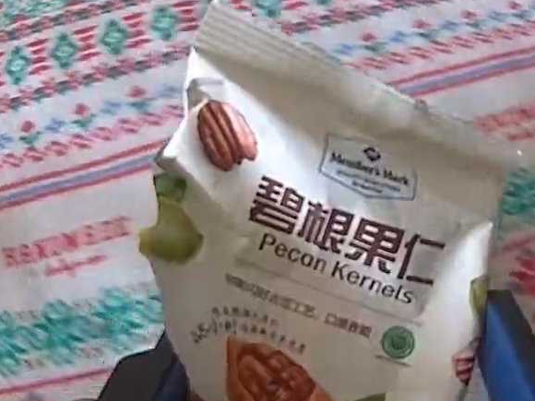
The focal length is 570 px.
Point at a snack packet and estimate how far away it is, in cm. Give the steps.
Position in the image: (315, 244)
Opposite edges: (139, 245), (479, 321)
Size in pixels = sqrt((479 - 139)^2 + (321 - 245)^2) = 348 px
True size: about 6.8 cm
Depth = focal length * true size / size in pixels = 570 * 6.8 / 348 = 11.1 cm
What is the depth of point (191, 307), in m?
0.101
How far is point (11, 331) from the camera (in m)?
0.129
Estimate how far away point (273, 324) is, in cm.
10.6
